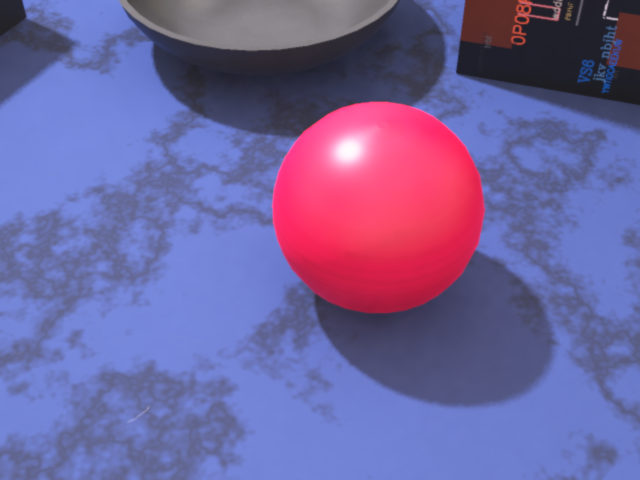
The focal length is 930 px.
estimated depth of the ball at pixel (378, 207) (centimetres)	26.1
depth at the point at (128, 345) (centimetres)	29.7
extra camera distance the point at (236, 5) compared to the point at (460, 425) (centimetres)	15.8
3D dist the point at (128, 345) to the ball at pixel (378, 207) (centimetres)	9.6
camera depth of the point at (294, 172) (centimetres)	27.6
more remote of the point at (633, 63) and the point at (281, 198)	point at (633, 63)
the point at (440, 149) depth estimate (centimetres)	27.0
